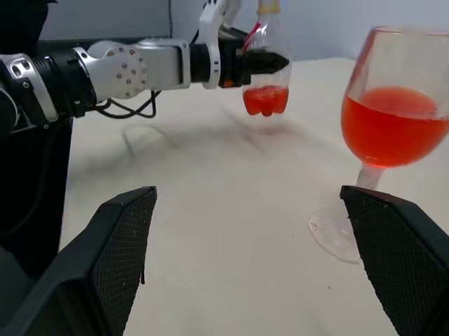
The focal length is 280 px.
* **the red drink near (x=267, y=101) width (real) (millimetres):** 63
* **camera range to the red drink near (x=267, y=101) (millimetres):** 398
